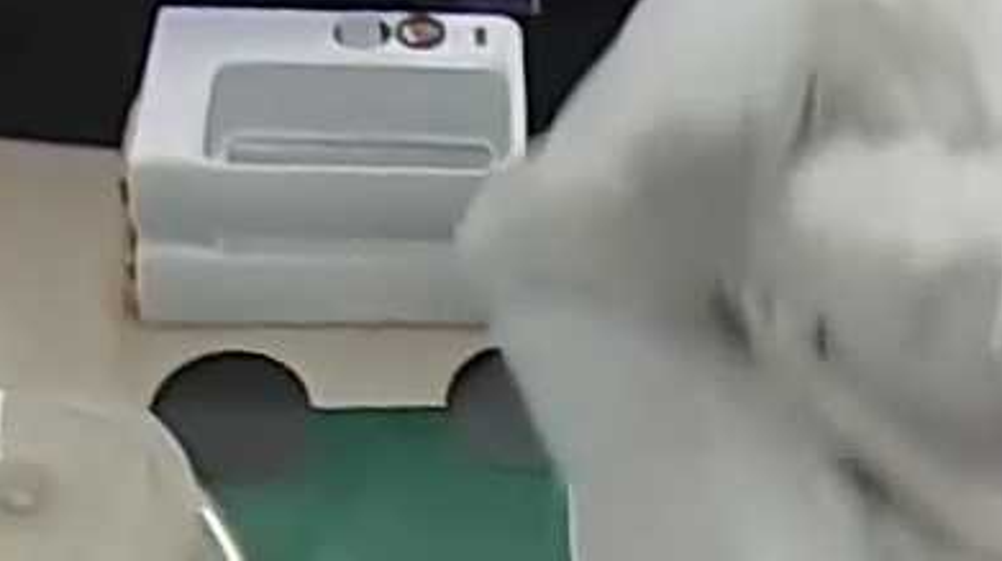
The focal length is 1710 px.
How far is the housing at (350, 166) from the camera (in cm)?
44.4
